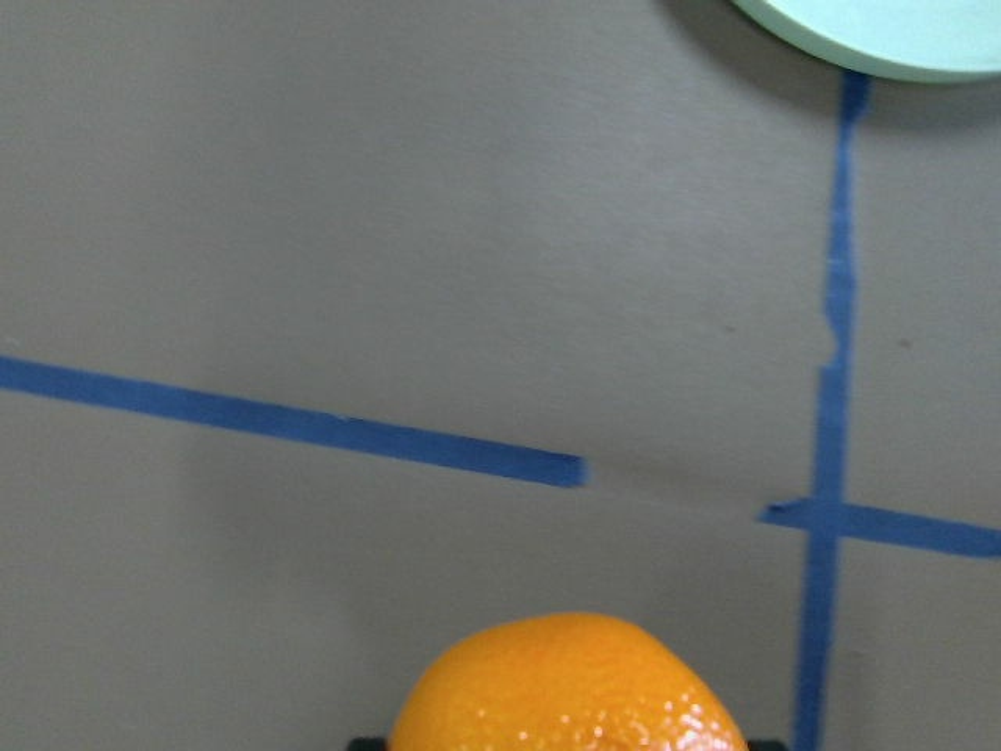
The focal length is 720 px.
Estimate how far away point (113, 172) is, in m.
0.23
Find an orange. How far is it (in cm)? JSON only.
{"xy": [565, 681], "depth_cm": 14.7}
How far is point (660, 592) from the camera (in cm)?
21.1
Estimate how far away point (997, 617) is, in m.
0.21
